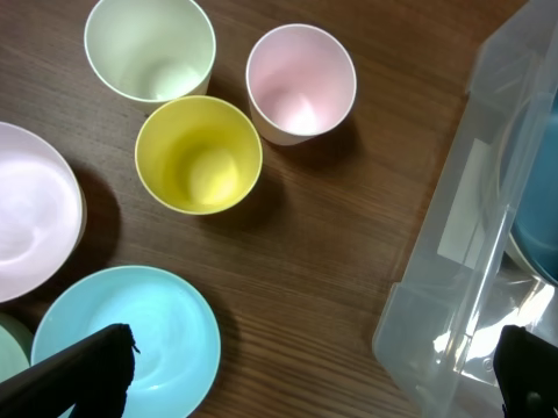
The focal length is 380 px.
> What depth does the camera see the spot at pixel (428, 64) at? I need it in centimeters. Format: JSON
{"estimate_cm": 35.9}
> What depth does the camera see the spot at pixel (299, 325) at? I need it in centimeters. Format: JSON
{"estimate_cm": 32.8}
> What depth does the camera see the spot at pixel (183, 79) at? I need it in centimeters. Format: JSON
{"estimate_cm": 32.5}
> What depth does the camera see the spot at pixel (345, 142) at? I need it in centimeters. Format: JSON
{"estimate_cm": 34.3}
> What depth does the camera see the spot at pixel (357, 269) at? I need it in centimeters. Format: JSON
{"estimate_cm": 33.8}
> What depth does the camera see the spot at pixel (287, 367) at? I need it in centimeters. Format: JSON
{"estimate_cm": 32.5}
